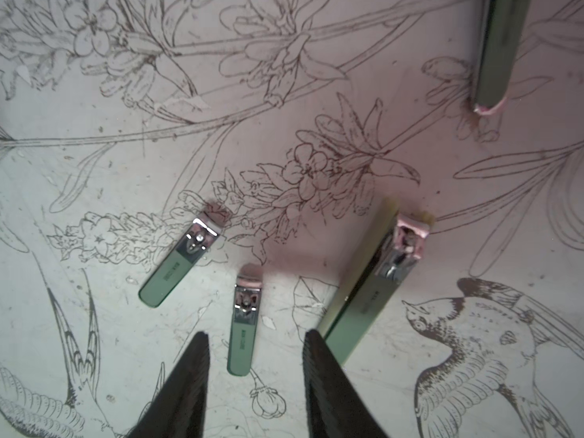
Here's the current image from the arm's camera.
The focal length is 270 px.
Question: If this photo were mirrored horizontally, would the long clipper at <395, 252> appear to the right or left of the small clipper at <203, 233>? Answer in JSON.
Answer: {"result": "left"}

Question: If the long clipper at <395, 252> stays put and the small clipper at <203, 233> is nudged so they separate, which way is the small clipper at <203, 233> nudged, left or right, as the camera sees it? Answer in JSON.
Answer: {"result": "left"}

